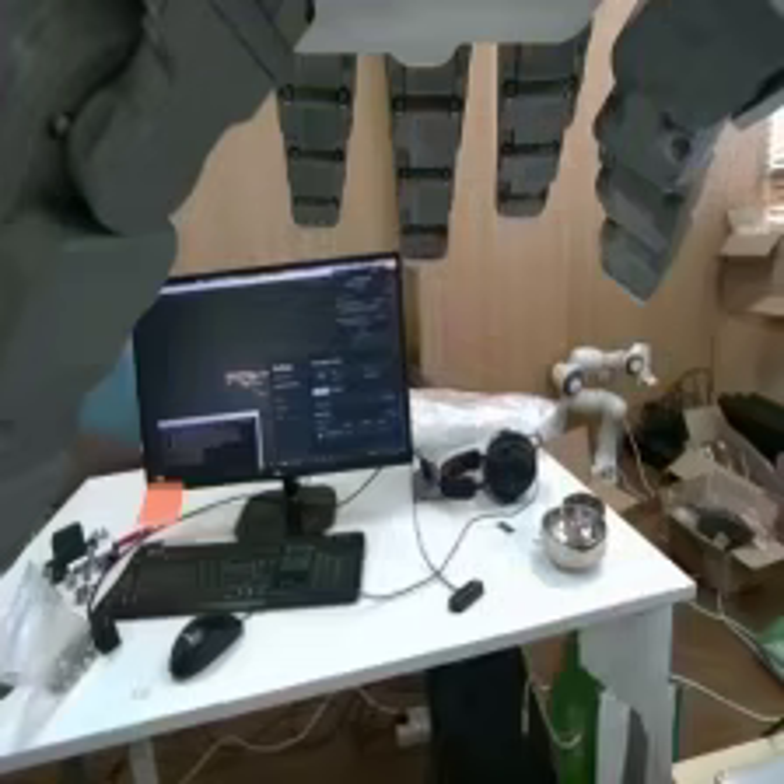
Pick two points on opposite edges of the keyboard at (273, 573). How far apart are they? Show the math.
Physical span ≈ 43.4 cm
Edges: (115, 582), (363, 569)
Apparent span = √((363 - 115)² + (582 - 569)²) = 248 px
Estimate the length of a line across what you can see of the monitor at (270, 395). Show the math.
Physical span ≈ 51.9 cm
Edges: (141, 403), (403, 388)
Apparent span = √((403 - 141)² + (403 - 388)²) = 262 px
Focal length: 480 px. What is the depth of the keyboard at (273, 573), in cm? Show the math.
Distance from the camera = focal length · physical span / apparent span = 480 · 43.4 / 248 = 84.0 cm
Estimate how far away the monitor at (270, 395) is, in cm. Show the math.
Distance from the camera = focal length · physical span / apparent span = 480 · 51.9 / 262 = 95.1 cm
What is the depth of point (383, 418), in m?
0.970
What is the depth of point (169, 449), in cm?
95.0
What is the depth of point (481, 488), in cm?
101.3
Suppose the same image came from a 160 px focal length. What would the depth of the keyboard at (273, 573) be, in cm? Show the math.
Distance from the camera = focal length · physical span / apparent span = 160 · 43.4 / 248 = 28.0 cm
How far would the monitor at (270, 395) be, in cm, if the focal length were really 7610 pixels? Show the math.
Distance from the camera = focal length · physical span / apparent span = 7610 · 51.9 / 262 = 1507.5 cm
